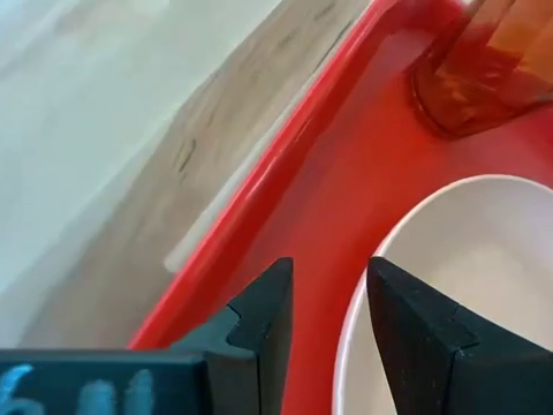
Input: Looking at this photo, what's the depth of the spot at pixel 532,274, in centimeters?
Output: 25.4 centimeters
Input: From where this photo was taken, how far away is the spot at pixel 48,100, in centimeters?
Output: 18.4 centimeters
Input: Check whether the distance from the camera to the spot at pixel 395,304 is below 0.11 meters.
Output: yes
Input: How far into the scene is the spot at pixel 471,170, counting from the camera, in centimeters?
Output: 26.4 centimeters
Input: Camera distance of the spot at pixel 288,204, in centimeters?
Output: 21.1 centimeters
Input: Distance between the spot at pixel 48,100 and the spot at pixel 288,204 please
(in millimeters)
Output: 128 millimeters
